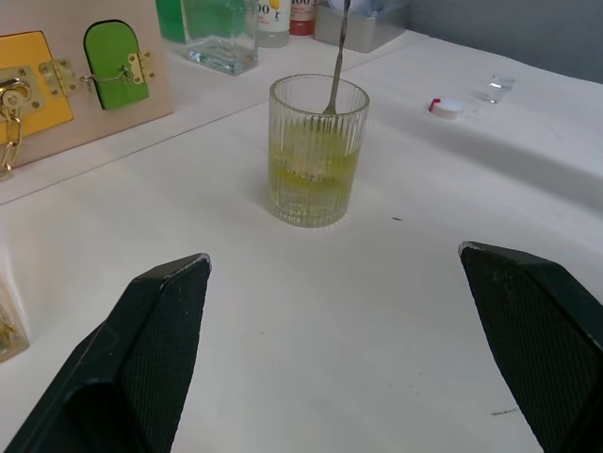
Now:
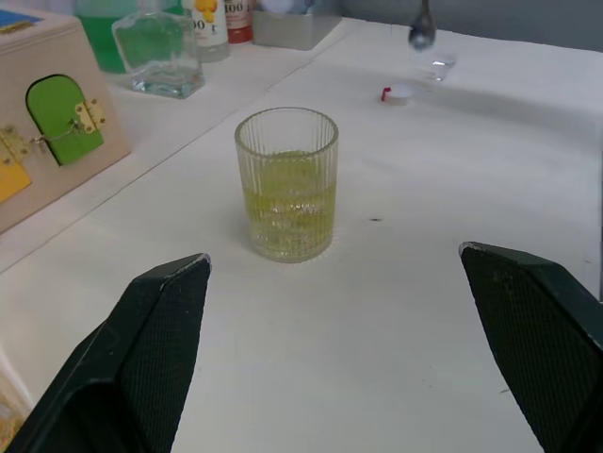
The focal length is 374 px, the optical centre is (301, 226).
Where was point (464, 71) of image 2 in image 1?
[520, 97]
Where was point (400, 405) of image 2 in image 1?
[381, 399]
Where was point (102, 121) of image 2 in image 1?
[151, 75]
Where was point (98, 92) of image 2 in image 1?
[153, 48]
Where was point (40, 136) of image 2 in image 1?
[90, 75]
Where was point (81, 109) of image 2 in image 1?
[134, 58]
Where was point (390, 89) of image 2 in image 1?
[440, 100]
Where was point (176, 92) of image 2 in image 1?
[229, 68]
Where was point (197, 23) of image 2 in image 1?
[262, 7]
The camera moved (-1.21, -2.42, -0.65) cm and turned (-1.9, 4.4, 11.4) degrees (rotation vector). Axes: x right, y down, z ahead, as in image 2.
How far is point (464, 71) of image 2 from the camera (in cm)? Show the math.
In image 1: (520, 97)
Lens distortion: small
Without the rotation = (520, 97) rotated by (1.9, -4.4, -11.4) degrees = (456, 51)
Disparity in y = 51 − 71 = -20 px
Pixels from centre = 51 − 226 = -175 px
Depth = (focal length × move down − pixels from centre × move ahead) / disparity = (374 × (-2.42) − (-175) × (-0.65)) / (-20) = (-905.08 − 113.75) / (-20) = -1018.83 / (-20) = 50.9 cm
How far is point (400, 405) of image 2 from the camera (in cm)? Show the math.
In image 1: (381, 399)
Lens distortion: small
Without the rotation = (381, 399) rotated by (1.9, -4.4, -11.4) degrees = (381, 366)
Disparity in y = 366 − 405 = -39 px
Pixels from centre = 366 − 226 = 140 px
Depth = (focal length × move down − pixels from centre × move ahead) / disparity = (374 × (-2.42) − 140 × (-0.65)) / (-39) = (-905.08 − (-91)) / (-39) = -814.08 / (-39) = 20.9 cm
